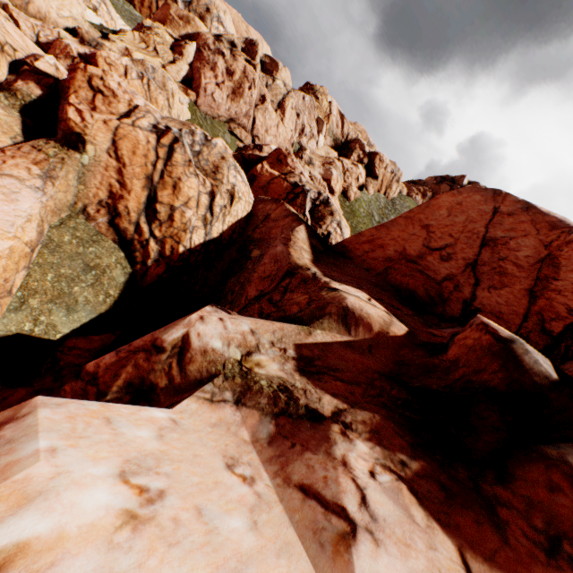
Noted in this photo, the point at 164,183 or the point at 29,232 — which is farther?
the point at 164,183

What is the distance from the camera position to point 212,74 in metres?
26.6

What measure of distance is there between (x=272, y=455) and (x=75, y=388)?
5637mm

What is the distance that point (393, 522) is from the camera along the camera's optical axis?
16.4 feet

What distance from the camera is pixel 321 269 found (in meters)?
15.5

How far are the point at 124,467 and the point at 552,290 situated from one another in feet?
63.7

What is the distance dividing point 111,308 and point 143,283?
2308mm

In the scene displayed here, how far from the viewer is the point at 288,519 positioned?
4766 millimetres

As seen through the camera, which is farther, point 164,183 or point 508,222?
point 508,222

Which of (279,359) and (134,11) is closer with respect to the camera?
(279,359)

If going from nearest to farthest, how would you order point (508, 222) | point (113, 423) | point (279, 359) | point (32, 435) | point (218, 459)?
point (32, 435)
point (113, 423)
point (218, 459)
point (279, 359)
point (508, 222)

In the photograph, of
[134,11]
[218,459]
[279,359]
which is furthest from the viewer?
[134,11]

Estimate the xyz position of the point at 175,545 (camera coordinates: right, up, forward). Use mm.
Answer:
(-1268, -2949, 3260)

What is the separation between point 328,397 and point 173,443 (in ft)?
14.0

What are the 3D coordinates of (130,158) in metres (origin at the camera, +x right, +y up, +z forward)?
(-8.32, 6.85, 15.27)

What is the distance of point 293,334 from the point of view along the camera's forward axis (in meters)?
10.2

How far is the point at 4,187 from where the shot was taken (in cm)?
1152

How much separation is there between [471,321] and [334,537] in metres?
8.61

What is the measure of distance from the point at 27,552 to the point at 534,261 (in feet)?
72.3

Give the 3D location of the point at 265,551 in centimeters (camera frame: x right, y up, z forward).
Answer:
(-29, -363, 393)

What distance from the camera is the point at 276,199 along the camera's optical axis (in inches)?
895

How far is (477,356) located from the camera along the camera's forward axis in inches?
363

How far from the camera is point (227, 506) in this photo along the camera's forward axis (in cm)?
438
